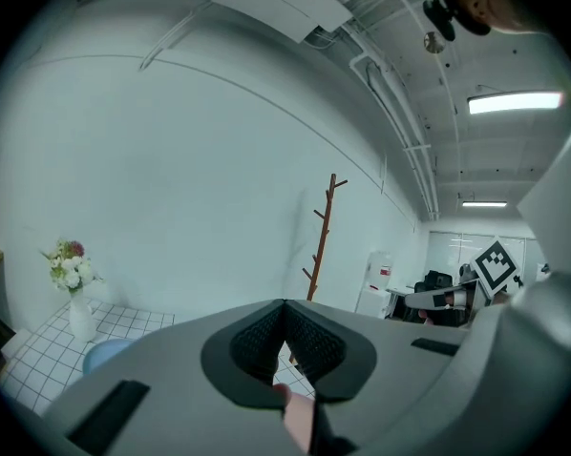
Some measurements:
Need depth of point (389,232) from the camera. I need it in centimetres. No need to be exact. 188 centimetres.
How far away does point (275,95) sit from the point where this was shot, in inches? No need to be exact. 32 inches.
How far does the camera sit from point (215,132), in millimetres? 639 millimetres.
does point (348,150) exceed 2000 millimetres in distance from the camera No.
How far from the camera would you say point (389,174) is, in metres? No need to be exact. 1.86 metres.
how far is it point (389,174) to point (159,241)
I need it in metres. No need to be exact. 2.70 metres.
